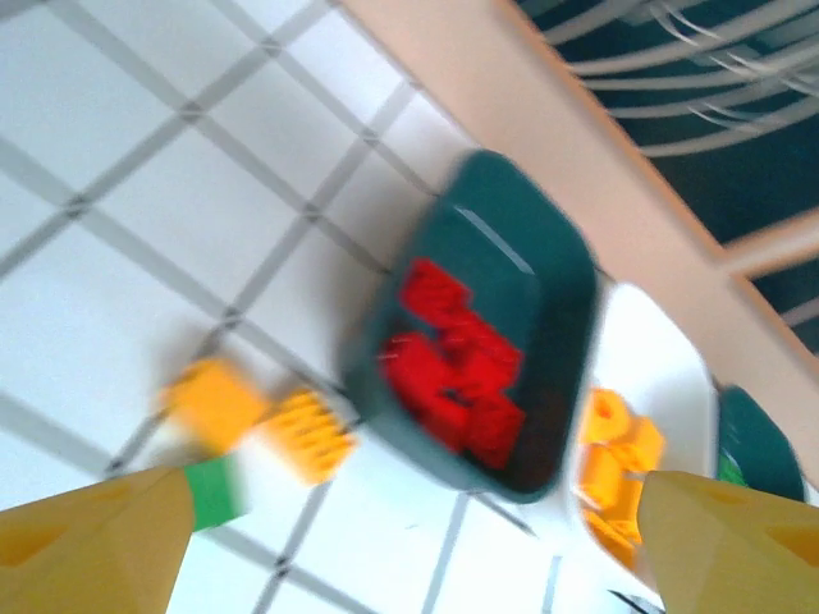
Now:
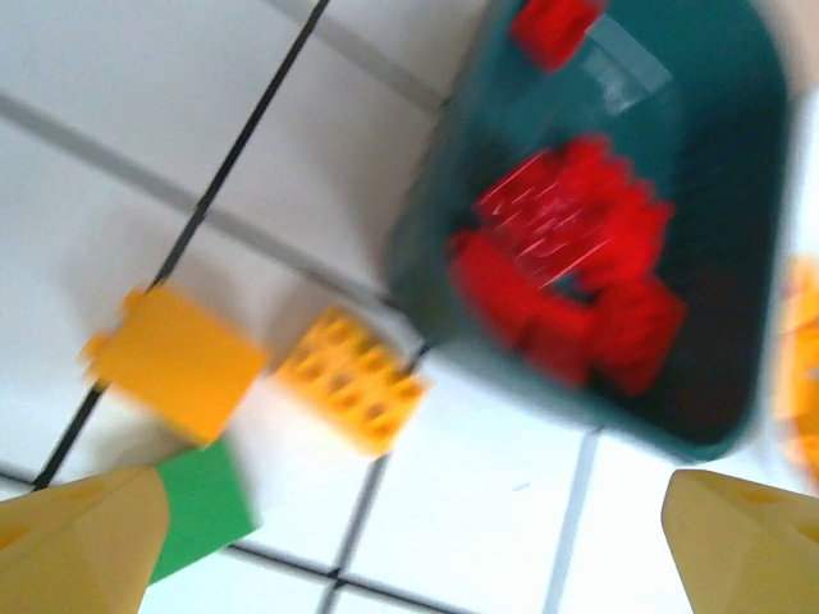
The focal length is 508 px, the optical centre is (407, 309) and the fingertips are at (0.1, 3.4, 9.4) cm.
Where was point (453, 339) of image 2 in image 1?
[376, 414]
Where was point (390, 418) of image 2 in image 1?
[331, 458]
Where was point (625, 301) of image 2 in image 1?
[488, 408]
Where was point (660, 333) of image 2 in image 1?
[509, 432]
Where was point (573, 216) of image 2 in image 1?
[457, 350]
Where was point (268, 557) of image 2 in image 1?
[234, 547]
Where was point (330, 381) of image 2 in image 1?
[298, 429]
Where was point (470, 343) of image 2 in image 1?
[387, 415]
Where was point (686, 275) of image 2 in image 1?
[529, 397]
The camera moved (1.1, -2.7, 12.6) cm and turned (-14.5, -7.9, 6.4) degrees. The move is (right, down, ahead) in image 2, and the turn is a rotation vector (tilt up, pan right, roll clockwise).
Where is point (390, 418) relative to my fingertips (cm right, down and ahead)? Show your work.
Match in image 1: (331, 458)
Lens distortion: small
With the camera's turn undone = (331, 458) rotated by (14.5, 7.9, -6.4) degrees = (413, 328)
Parallax in y = 328 - 418 = -90 px
Pixels from centre = 328 - 309 = 19 px
Depth = (focal length * move down - pixels from centre * move ahead) / parallax = (508 * (-2.7) - 19 * 12.6) / (-90) = (-1371.6 - 239.4) / (-90) = -1611 / (-90) = 17.9 cm
Right of the camera = (x - centre x) * depth / focal length = (390 - 407) * 17.9 / 508 = -0.6 cm
Down from the camera = (y - centre y) * depth / focal length = (418 - 309) * 17.9 / 508 = 3.8 cm
Offset = (right, down, depth) - fingertips = (-0.6, 3.8, 17.9) - (0.1, 3.4, 9.4) = (-0.7, 0.4, 8.5) cm
Would closing now pinch that exact spot? no
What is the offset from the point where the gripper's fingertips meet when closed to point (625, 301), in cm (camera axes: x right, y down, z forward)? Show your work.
Match in image 1: (488, 408)
Lens distortion: small
With the camera's turn undone = (488, 408) rotated by (14.5, 7.9, -6.4) degrees = (564, 266)
Parallax in x = 564 - 625 = -61 px
Pixels from centre = 564 - 407 = 157 px
Depth = (focal length * move right - pixels from centre * move ahead) / parallax = (508 * 1.1 - 157 * 12.6) / (-61) = (558.8 - 1978.2) / (-61) = -1419.4 / (-61) = 23.3 cm
Right of the camera = (x - centre x) * depth / focal length = (625 - 407) * 23.3 / 508 = 10.0 cm
Down from the camera = (y - centre y) * depth / focal length = (301 - 309) * 23.3 / 508 = -0.4 cm
Offset = (right, down, depth) - fingertips = (10.0, -0.4, 23.3) - (0.1, 3.4, 9.4) = (9.9, -3.8, 13.9) cm
Would closing now pinch that exact spot? no
